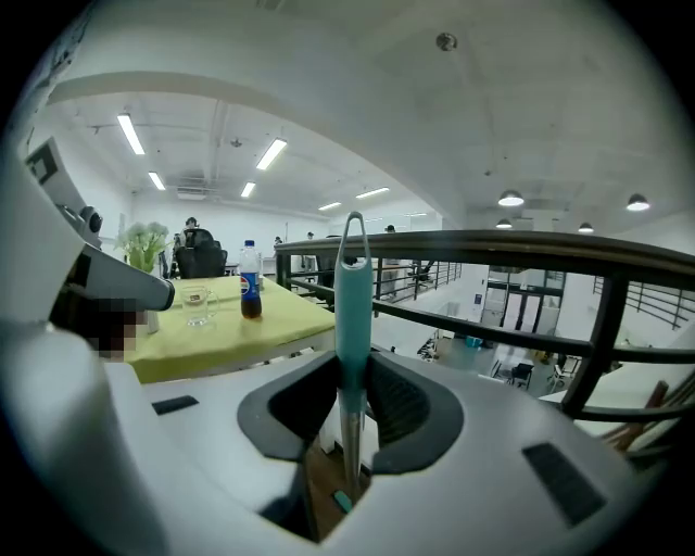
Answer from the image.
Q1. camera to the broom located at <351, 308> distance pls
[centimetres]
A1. 8.3 cm

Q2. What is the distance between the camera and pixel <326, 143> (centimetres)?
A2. 309.5 cm

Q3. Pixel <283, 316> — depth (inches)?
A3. 18.6 in

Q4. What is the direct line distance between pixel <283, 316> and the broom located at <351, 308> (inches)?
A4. 18.1 in

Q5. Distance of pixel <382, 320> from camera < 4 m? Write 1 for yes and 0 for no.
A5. 1

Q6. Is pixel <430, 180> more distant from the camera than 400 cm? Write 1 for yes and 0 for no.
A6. 0

